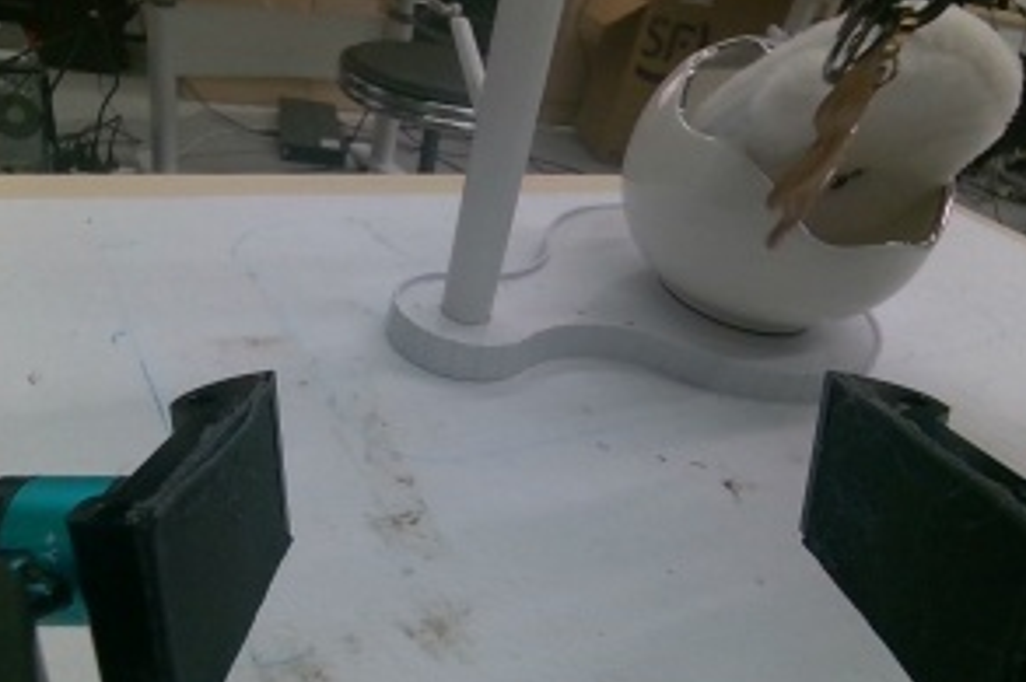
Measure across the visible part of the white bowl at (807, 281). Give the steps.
Actual span ≈ 12.5 cm
Edges: (645, 112), (888, 296)
Apparent span = sqrt((888 - 645)^2 + (296 - 112)^2) = 305 px
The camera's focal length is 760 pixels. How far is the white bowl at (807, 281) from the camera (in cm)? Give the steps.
Distance = focal length * actual span / apparent span = 760 * 12.5 / 305 = 31.1 cm
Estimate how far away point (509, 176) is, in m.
0.263
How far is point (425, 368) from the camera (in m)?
0.284
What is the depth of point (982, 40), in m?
0.259
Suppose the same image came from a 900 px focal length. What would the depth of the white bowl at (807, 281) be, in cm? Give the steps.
Distance = focal length * actual span / apparent span = 900 * 12.5 / 305 = 36.9 cm
